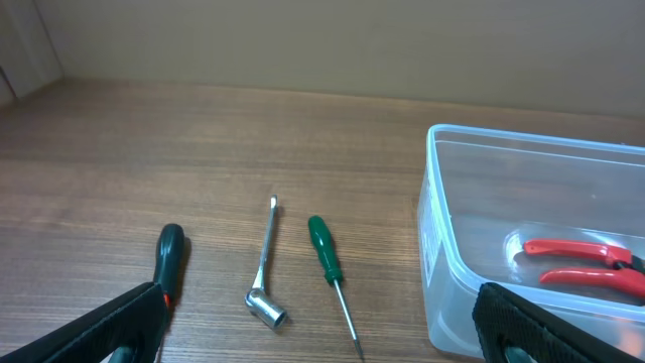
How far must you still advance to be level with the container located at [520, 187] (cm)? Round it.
It's 22 centimeters.
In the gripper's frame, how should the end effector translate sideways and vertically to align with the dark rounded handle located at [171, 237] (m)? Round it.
To center the dark rounded handle located at [171, 237] on the tool axis, the gripper moves 0.13 meters left and 0.10 meters down.
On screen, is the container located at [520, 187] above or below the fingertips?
In the shot, the container located at [520, 187] is above the fingertips.
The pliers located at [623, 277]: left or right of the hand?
Easy: right.
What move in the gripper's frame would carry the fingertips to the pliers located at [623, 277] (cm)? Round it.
The hand-frame displacement from the fingertips to the pliers located at [623, 277] is 26 centimeters right, 12 centimeters down and 14 centimeters forward.
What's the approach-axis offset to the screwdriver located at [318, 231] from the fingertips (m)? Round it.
0.19 meters along the approach axis.
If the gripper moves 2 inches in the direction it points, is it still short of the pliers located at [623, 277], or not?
Yes.
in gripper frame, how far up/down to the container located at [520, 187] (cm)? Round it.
For the arm to point straight at the container located at [520, 187], its up/down shift in the tool frame is 8 centimeters down.
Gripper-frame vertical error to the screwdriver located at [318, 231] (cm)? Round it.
For the arm to point straight at the screwdriver located at [318, 231], its up/down shift in the gripper frame is 11 centimeters down.
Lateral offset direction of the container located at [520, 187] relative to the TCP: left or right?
Right!
